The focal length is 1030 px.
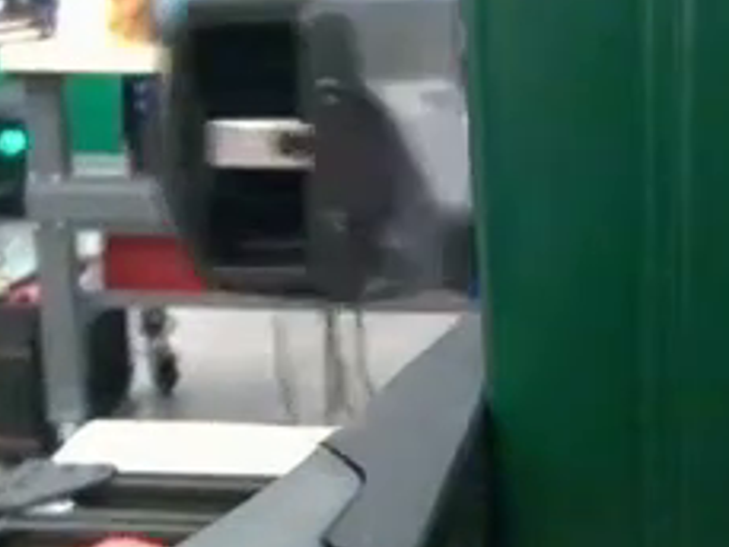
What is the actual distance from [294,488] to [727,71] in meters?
0.043

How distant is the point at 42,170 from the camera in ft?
7.808

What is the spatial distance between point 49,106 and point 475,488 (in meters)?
2.394

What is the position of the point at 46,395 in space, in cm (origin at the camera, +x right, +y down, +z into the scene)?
(-70.6, 27.1, 249.9)

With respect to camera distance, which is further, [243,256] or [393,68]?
[243,256]

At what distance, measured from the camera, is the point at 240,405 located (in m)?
2.726

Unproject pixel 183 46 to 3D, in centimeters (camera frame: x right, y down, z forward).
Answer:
(-3.4, -4.4, 20.4)

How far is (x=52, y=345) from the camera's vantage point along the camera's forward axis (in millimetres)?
2435

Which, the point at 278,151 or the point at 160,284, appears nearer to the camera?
the point at 278,151

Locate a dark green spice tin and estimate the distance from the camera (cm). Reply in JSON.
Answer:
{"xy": [651, 189], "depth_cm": 7.6}

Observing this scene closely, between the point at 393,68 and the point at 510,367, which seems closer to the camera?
the point at 510,367

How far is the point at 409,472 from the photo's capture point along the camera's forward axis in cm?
7.2

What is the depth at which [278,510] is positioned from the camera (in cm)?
6.8

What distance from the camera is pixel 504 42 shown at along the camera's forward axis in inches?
3.01

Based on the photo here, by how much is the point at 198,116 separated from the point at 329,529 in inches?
6.04

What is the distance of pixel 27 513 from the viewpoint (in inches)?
26.47

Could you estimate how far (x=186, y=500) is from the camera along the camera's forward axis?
0.724 meters

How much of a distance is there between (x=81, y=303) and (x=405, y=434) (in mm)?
2443
